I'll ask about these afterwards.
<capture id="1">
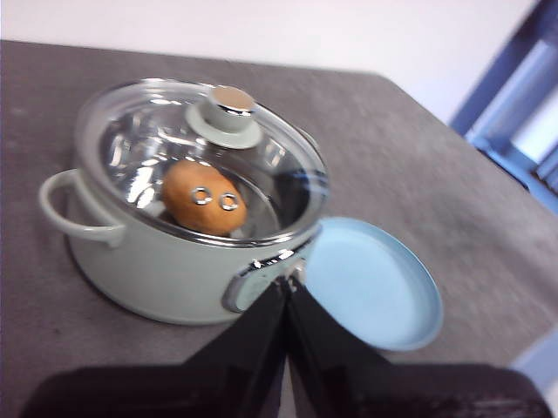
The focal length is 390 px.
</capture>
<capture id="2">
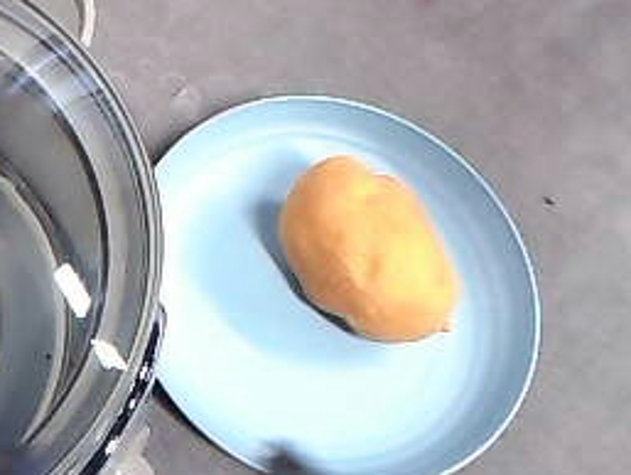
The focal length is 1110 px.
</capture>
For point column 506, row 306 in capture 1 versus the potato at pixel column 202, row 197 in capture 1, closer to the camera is the potato at pixel column 202, row 197 in capture 1.
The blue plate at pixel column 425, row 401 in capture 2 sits 53.7 cm from the camera.
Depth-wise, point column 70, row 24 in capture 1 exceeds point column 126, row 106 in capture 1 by 29.1 cm.
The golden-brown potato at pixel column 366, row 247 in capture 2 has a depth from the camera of 50.8 cm.
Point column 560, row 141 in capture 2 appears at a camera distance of 63.1 cm.
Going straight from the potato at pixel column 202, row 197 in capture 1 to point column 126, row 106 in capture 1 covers 11.9 cm.
